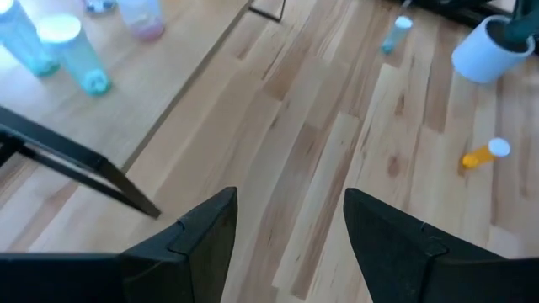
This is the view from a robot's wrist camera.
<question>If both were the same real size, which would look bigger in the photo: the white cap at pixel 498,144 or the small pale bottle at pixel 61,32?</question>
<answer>the small pale bottle</answer>
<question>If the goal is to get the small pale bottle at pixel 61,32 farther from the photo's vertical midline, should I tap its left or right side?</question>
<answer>right</answer>
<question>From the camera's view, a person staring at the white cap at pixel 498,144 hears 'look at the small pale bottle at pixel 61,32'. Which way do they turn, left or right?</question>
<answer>left</answer>
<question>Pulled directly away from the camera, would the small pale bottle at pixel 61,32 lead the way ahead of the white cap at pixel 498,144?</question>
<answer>no</answer>
